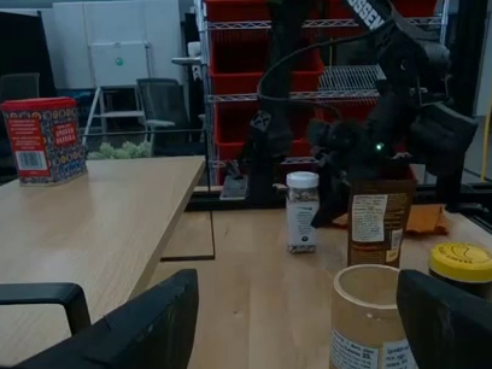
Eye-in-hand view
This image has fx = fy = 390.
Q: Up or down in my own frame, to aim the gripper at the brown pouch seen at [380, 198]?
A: down
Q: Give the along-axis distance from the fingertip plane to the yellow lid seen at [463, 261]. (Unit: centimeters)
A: ~16.9 cm
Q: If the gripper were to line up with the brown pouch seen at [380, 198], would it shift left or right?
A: right
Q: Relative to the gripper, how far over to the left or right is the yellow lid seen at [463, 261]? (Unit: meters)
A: right by 0.139 m
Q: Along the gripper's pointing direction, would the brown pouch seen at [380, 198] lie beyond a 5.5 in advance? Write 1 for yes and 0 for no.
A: 1
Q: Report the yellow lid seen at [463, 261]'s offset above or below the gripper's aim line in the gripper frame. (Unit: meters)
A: down by 0.073 m
